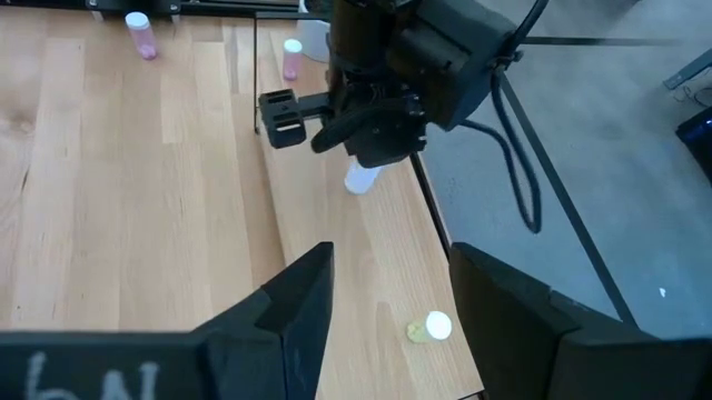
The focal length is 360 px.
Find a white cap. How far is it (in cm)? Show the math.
Location: (438, 323)
Opposite edges: (438, 311), (438, 339)
Span in pixels = 339 − 311 = 28 px
True span ≈ 2.6 cm
Distance from the camera = focal length × true span ÷ span in pixels = 360 × 2.6 ÷ 28 = 33.4 cm
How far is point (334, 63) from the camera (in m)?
0.287
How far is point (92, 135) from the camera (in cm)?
46.2
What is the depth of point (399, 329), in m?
0.399
